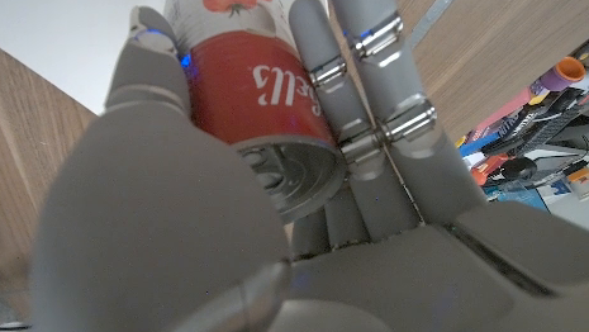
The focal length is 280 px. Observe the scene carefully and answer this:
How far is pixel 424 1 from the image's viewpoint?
27.2cm

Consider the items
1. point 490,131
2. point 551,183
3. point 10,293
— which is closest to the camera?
point 10,293

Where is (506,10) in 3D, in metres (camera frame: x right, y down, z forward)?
(0.215, -0.146, 0.313)

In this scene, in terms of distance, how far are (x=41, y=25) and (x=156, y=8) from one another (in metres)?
0.072

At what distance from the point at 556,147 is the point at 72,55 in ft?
5.611

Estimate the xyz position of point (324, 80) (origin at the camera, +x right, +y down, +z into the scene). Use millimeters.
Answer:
(11, -30, 110)

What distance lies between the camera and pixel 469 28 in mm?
317

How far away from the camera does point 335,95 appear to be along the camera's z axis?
11.0cm

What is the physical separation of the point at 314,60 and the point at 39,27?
0.614 ft

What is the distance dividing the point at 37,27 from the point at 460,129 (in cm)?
55.0

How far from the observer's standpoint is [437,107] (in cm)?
41.9

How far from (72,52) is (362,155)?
21.2 cm

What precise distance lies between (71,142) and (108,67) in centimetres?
11.2

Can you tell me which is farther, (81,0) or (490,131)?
(490,131)

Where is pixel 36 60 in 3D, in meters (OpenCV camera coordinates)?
(-0.179, -0.067, 0.181)

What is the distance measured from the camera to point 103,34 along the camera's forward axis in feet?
0.621

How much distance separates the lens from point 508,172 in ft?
3.971

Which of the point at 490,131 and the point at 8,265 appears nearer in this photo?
the point at 8,265

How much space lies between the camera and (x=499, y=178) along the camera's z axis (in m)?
1.240

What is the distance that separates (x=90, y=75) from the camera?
0.205 meters

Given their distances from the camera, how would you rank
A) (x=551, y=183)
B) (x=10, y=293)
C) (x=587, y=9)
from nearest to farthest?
(x=587, y=9)
(x=10, y=293)
(x=551, y=183)

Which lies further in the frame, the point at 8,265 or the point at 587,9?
the point at 8,265

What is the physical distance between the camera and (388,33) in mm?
90
